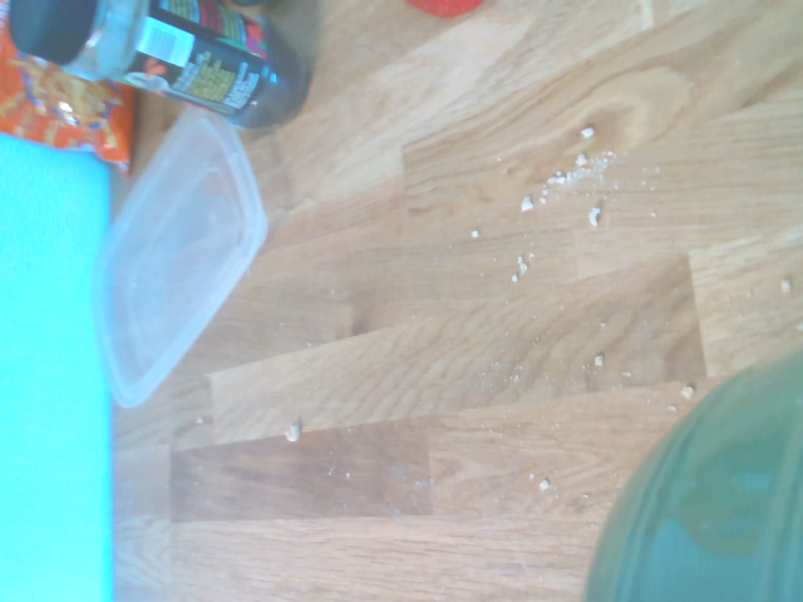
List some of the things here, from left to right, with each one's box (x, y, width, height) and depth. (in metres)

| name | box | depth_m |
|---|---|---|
| orange snack packet | [0, 0, 134, 171] | 0.610 |
| bright blue board | [0, 135, 112, 467] | 0.608 |
| glass jar | [10, 0, 301, 128] | 0.443 |
| clear plastic lid | [94, 108, 173, 298] | 0.571 |
| white crumb | [286, 419, 16, 24] | 0.470 |

